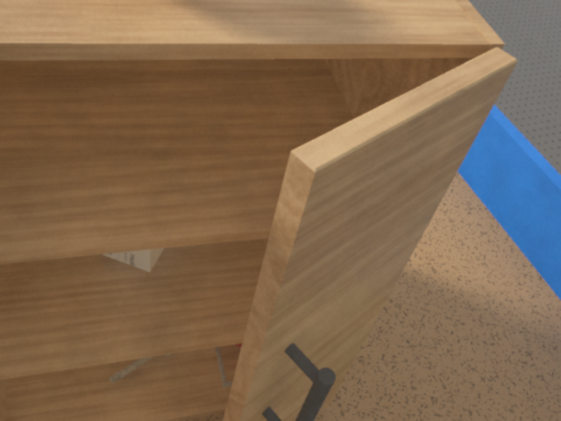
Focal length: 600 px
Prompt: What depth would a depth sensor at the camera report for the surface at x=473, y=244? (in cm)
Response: Close to 82.4 centimetres.

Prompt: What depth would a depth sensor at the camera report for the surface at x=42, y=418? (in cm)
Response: Close to 56.2 centimetres.

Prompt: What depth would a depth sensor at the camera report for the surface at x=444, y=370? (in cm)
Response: Close to 68.2 centimetres.

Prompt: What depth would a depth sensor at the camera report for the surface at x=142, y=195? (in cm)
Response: Close to 39.3 centimetres.

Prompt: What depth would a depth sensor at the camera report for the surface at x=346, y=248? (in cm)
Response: Close to 31.9 centimetres.

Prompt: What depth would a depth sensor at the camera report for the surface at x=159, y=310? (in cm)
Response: Close to 49.9 centimetres.

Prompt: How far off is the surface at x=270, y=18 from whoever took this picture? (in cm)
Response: Close to 29.7 centimetres.

